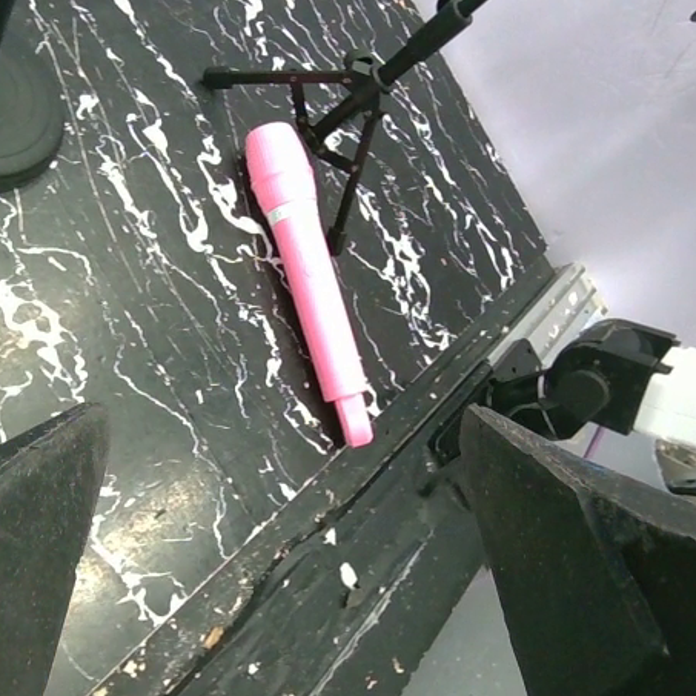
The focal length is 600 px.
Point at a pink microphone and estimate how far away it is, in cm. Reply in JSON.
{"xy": [280, 171], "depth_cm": 41.9}
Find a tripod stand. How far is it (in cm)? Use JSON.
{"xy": [369, 80], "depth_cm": 41.5}
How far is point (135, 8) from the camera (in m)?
0.430
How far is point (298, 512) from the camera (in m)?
0.404
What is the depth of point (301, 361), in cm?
43.3
